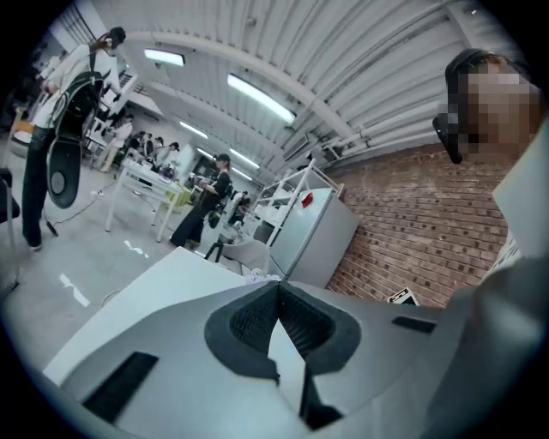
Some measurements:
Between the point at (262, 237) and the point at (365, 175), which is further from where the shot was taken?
I'd go with the point at (262, 237).

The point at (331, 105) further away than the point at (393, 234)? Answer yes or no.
yes

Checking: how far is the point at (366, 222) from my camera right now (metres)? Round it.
About 1.3 m.

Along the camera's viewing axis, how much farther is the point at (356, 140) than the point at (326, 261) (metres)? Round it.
Roughly 0.3 m.

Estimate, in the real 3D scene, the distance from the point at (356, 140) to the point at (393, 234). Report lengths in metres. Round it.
Straight line: 1.4 m.

